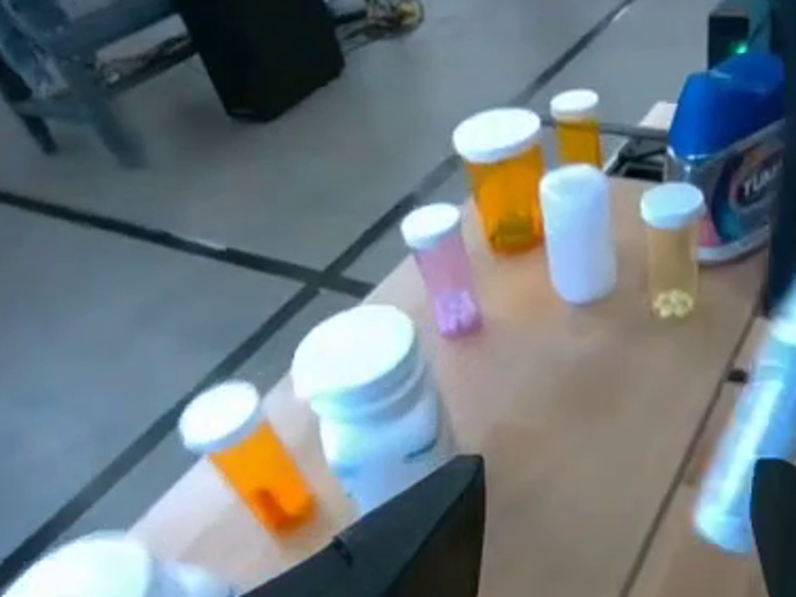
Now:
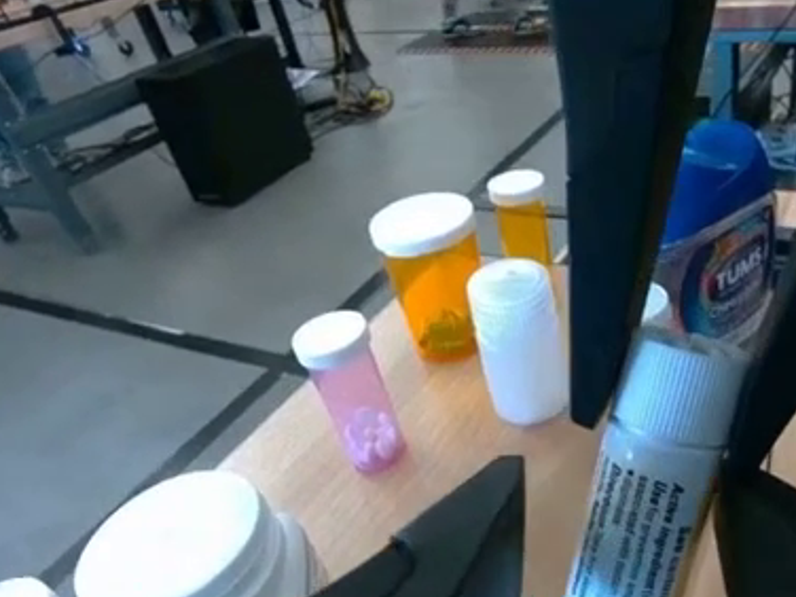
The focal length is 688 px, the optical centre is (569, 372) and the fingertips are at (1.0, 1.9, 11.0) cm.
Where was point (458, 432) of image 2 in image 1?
[523, 310]
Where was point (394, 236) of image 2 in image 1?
[475, 144]
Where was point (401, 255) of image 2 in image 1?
[479, 160]
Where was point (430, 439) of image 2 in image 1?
[501, 314]
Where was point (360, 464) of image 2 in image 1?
[447, 331]
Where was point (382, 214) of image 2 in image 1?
[463, 126]
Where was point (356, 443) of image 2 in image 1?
[445, 314]
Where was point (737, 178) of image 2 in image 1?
[764, 100]
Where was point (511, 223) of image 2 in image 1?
[569, 135]
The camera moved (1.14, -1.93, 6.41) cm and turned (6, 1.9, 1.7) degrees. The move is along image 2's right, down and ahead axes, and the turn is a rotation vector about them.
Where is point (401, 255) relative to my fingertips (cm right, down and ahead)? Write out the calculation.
Same point in image 1: (479, 160)
Lens distortion: small
With the camera's turn undone = (479, 160) rotated by (-6, -1.9, -1.7) degrees = (453, 239)
Shift in x = 453 - 401 = 52 px
Pixels from centre = 453 - 569 = -116 px
Depth = (focal length · move right - pixels from centre · move ahead) / shift = (688 · 1.14 - (-116) · 6.41) / 52 = (784.32 - (-743.56)) / 52 = 1527.88 / 52 = 29.4 cm
Right of the camera = (x - centre x) · depth / focal length = (401 - 569) · 29.4 / 688 = -7.2 cm
Down from the camera = (y - centre y) · depth / focal length = (255 - 372) · 29.4 / 688 = -5.0 cm
Offset = (right, down, depth) - fingertips = (-7.2, -5.0, 29.4) - (1.0, 1.9, 11.0) = (-8.2, -6.9, 18.4) cm
Between the fingers? no
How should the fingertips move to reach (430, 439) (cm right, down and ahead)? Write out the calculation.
Same point in image 1: (501, 314)
Lens distortion: small
With the camera's turn undone = (501, 314) rotated by (-6, -1.9, -1.7) degrees = (477, 388)
Shift in y = 388 - 439 = -51 px
Pixels from centre = 388 - 372 = 16 px
Depth = (focal length · move down - pixels from centre · move ahead) / shift = (688 · (-1.93) - 16 · 6.41) / (-51) = (-1327.84 - 102.56) / (-51) = -1430.4 / (-51) = 28.0 cm
Right of the camera = (x - centre x) · depth / focal length = (430 - 569) · 28.0 / 688 = -5.7 cm
Down from the camera = (y - centre y) · depth / focal length = (439 - 372) · 28.0 / 688 = 2.7 cm
Offset = (right, down, depth) - fingertips = (-5.7, 2.7, 28.0) - (1.0, 1.9, 11.0) = (-6.7, 0.8, 17.0) cm
Between the fingers? no
